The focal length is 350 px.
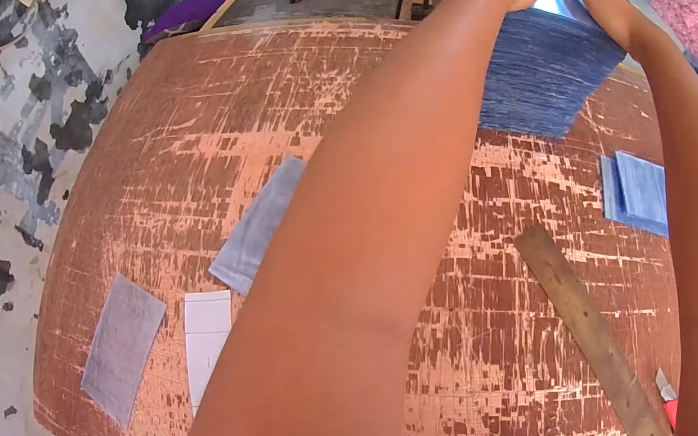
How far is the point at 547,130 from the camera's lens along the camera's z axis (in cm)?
41.0

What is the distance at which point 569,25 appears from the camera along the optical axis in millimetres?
254

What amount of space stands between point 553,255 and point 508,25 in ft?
0.856

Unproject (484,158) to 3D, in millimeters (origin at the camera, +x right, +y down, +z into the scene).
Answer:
(168, -78, 408)

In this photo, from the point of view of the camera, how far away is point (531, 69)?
1.082 ft

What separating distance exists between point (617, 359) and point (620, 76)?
0.547 metres

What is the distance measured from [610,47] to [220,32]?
2.204ft

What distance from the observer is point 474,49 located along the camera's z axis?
0.591ft

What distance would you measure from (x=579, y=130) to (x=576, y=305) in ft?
0.905

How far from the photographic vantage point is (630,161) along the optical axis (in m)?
0.369

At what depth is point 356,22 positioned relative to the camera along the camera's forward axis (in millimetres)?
574

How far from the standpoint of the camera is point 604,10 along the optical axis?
23.1 cm

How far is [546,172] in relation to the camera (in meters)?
0.393

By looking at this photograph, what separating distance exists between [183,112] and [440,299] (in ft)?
1.564

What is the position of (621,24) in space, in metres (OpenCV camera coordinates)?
(0.248, -0.204, 0.221)

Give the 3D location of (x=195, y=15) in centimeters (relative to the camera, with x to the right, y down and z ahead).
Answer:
(-50.0, -61.2, 85.1)

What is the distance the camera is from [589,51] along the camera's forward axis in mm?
277
